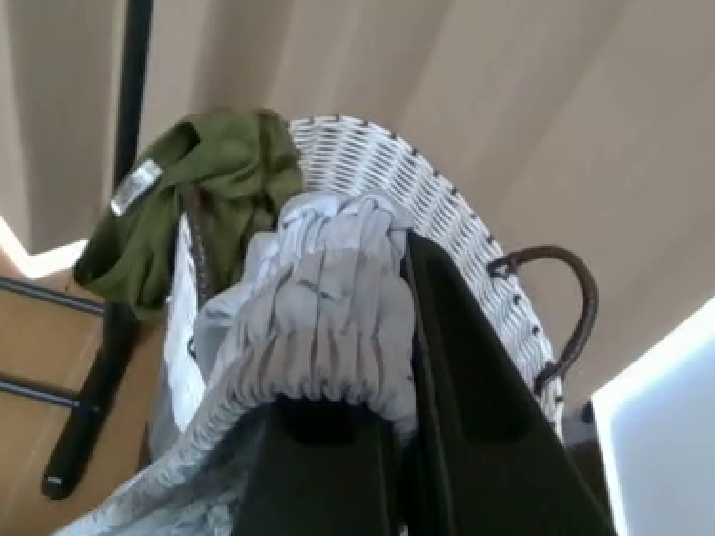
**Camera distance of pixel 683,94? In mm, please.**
727 mm

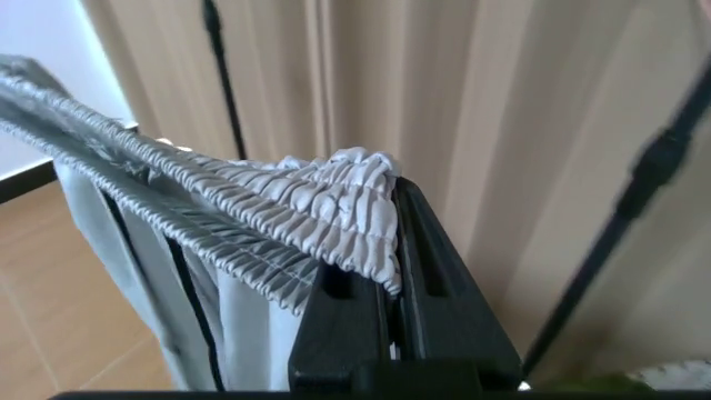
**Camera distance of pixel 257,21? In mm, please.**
709 mm

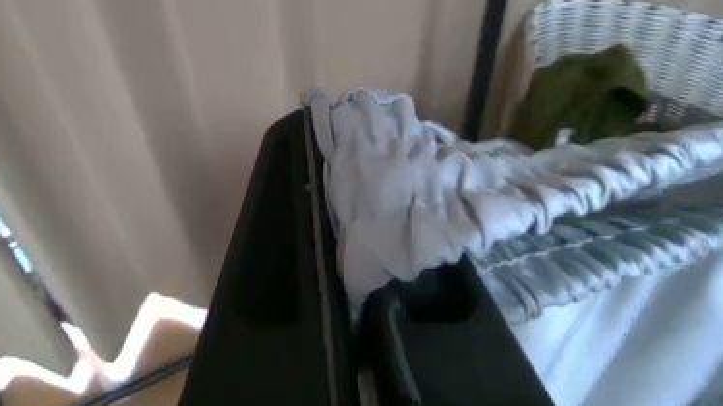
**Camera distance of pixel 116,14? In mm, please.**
644 mm

